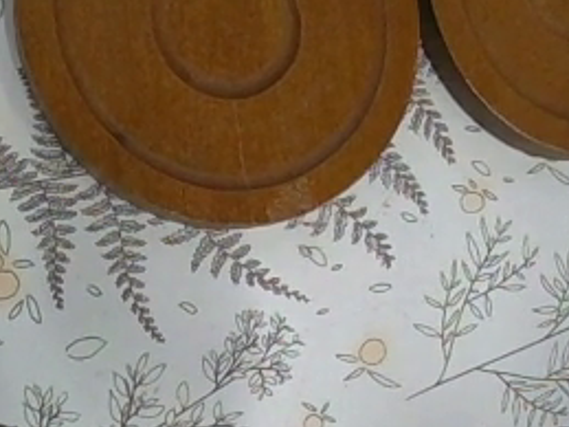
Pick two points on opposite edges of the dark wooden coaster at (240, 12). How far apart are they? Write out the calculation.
Actual size ≈ 10.7 cm
Edge pixels: (16, 12), (416, 12)
Size in the image = 416 - 16 = 400 px
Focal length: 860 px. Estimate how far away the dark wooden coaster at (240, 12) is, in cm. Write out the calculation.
Distance from the camera = focal length * actual size / size in the image = 860 * 10.7 / 400 = 23.0 cm
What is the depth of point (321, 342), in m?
0.248
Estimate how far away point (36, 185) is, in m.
0.219
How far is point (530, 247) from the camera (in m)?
0.269
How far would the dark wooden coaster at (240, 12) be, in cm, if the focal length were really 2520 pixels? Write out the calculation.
Distance from the camera = focal length * actual size / size in the image = 2520 * 10.7 / 400 = 67.4 cm
